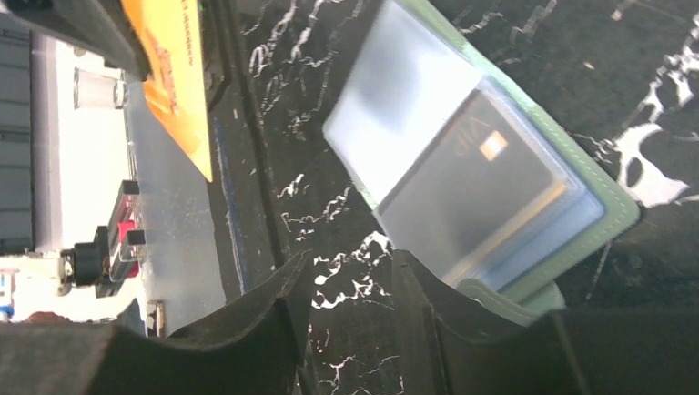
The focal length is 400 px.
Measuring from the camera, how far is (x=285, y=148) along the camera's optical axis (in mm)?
326

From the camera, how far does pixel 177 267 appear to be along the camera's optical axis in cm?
58.5

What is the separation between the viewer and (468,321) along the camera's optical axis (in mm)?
76

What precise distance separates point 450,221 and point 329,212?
114mm

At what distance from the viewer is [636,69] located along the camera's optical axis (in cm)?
13.3

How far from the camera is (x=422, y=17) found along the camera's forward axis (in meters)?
0.185

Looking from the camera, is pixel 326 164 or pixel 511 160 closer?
pixel 511 160

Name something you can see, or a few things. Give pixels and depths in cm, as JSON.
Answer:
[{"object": "grey card", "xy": [481, 180], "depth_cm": 16.7}, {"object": "orange card", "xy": [176, 66], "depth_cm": 13.6}]

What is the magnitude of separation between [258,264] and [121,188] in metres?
0.602

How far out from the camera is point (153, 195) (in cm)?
71.2

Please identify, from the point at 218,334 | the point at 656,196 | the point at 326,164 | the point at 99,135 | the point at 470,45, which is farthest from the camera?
the point at 99,135

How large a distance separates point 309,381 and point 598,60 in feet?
0.906

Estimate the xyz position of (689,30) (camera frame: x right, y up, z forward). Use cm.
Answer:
(10.7, 5.3, 12.2)

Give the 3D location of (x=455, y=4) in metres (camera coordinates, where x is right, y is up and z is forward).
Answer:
(0.052, 0.094, 0.193)

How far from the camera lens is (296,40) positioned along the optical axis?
31.3 centimetres

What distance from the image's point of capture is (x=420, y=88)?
0.637 ft

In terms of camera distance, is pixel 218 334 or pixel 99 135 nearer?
pixel 218 334

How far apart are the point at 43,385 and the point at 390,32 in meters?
0.197
